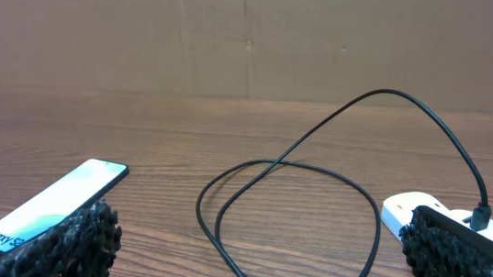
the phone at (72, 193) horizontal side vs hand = left
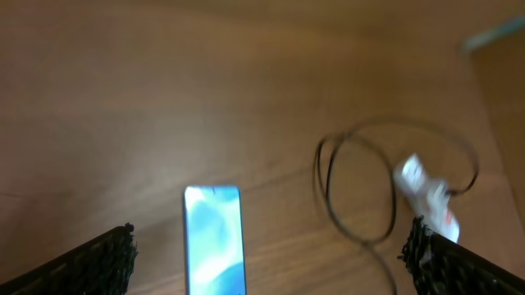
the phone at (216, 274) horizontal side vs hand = left
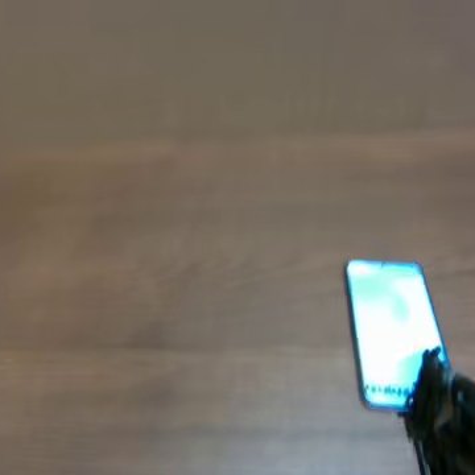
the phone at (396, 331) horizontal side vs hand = right
